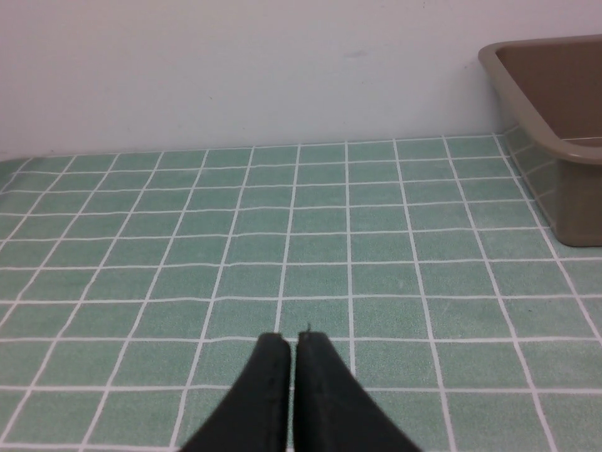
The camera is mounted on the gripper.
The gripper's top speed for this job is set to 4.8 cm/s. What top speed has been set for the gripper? The gripper's top speed is set to 4.8 cm/s.
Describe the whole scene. A green surface marked with a grid of pale lines stretches back to a plain, light-coloured wall. A brown container is partly in view at the right edge, and dark gripper fingers reach in from the bottom. The rest of the surface is empty.
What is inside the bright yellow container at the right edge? The container is brown, not yellow, and no contents are visible.
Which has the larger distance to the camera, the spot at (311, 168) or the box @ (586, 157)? the spot at (311, 168)
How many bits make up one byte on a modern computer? Eight bits
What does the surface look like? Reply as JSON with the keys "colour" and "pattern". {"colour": "green", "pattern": "grid of pale lines"}
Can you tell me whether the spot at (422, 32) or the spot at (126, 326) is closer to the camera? the spot at (126, 326)
